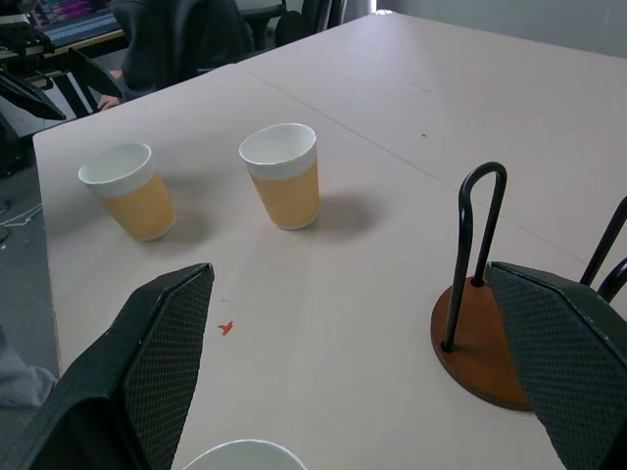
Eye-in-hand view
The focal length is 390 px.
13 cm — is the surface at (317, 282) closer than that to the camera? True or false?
false

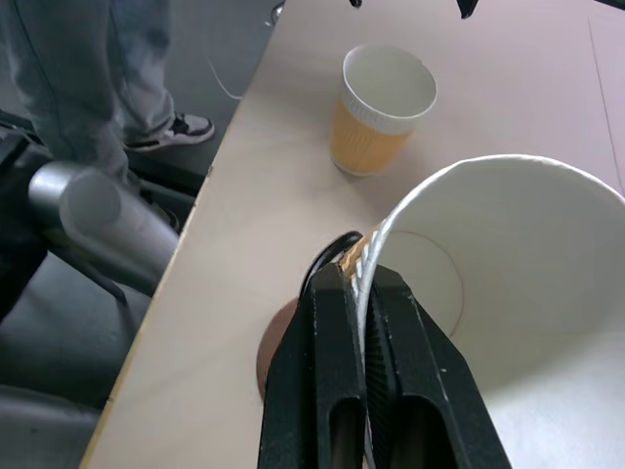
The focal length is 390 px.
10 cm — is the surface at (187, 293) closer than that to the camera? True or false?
false

